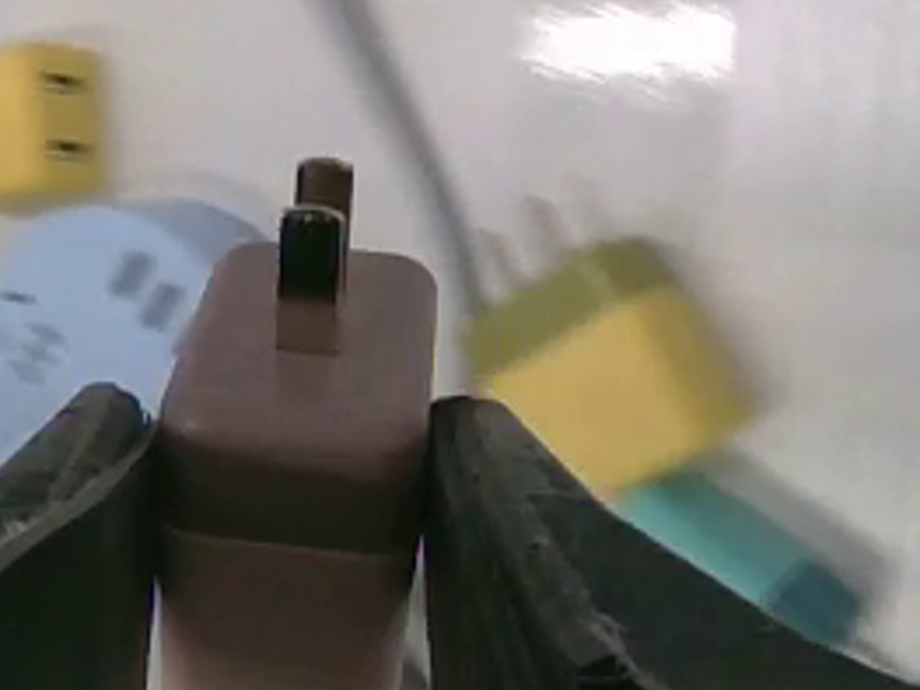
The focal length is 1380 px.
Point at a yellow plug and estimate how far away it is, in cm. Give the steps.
Pixel: (19, 131)
Edge pixels: (10, 47), (18, 208)
Size in the image = sqrt((18 - 10)^2 + (208 - 47)^2) = 161 px
True size ≈ 4.2 cm
Distance = focal length * true size / size in the image = 1380 * 4.2 / 161 = 36.0 cm
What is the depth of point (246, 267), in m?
0.154
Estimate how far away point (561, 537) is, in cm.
9.9
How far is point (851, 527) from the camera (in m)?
0.263
